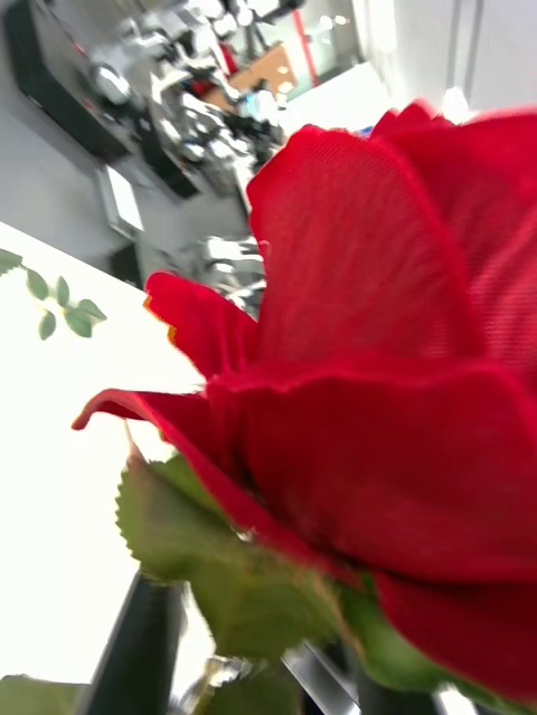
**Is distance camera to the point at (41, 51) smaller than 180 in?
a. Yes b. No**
a

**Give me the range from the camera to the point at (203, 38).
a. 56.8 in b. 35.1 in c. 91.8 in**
c

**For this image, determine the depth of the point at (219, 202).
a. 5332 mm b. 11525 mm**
a

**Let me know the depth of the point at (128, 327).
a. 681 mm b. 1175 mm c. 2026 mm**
a

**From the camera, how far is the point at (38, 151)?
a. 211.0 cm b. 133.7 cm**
a

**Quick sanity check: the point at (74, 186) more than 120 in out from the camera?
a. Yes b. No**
b

